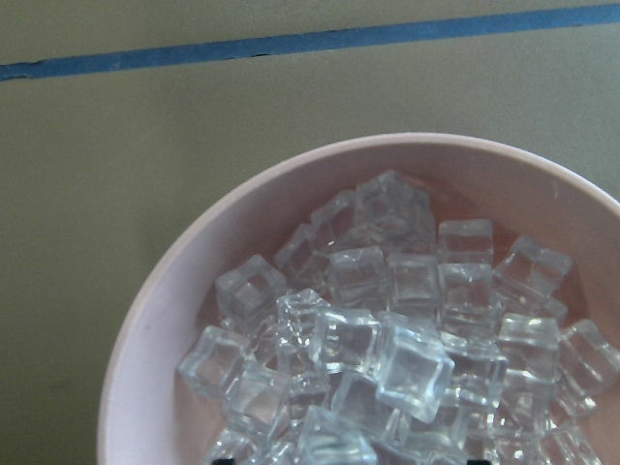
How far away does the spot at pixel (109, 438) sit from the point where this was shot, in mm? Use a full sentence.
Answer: The spot at pixel (109, 438) appears at a camera distance of 142 millimetres.
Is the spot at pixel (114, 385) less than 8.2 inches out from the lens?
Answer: Yes
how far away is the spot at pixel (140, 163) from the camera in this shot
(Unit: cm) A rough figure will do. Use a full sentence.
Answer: The spot at pixel (140, 163) lies at roughly 24 centimetres from the camera.
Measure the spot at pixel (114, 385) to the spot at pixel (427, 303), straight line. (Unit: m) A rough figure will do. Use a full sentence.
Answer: A string stretched from the spot at pixel (114, 385) to the spot at pixel (427, 303) would measure 0.12 metres.
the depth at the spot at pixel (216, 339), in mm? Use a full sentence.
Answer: The spot at pixel (216, 339) lies at roughly 193 millimetres from the camera.
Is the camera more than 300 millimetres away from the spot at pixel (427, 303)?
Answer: No
